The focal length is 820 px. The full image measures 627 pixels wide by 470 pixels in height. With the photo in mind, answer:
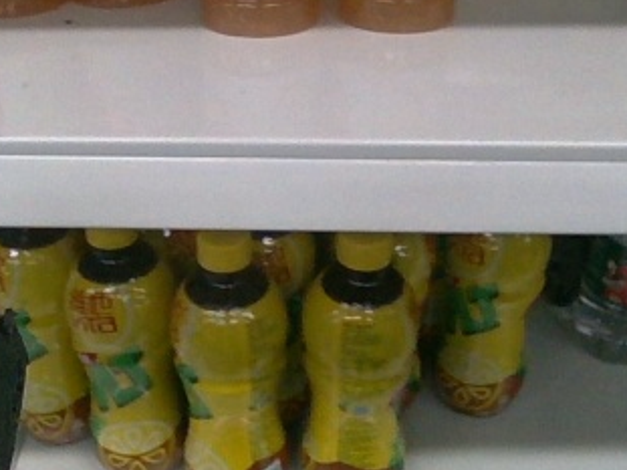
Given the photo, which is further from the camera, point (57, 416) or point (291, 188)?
point (57, 416)

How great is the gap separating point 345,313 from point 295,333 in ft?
0.226

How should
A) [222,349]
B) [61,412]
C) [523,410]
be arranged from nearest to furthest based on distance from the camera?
[222,349]
[61,412]
[523,410]

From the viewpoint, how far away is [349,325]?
0.438 meters

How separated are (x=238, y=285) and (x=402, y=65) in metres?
0.148

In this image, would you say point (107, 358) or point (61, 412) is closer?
point (107, 358)

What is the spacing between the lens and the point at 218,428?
1.570ft

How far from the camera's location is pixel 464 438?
1.916ft

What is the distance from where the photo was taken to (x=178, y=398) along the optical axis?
52.2cm

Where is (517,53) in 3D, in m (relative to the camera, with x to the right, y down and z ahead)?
(0.097, -0.088, 0.390)

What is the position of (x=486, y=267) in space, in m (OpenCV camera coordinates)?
(0.106, 0.019, 0.511)

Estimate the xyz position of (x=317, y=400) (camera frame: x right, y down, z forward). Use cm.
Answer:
(0.1, 9.6, 48.4)

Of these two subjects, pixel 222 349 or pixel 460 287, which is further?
pixel 460 287

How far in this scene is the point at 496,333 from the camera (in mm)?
546

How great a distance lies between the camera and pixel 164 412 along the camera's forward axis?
20.25 inches

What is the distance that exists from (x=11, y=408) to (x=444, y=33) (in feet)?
1.154

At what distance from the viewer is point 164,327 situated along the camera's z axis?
18.58 inches

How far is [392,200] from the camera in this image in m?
0.313

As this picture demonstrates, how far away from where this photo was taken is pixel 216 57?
37.9cm

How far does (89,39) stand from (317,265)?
199 millimetres

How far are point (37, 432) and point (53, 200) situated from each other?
0.296m

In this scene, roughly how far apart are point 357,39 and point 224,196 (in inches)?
5.36

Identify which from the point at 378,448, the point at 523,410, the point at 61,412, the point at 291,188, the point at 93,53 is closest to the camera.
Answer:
the point at 291,188
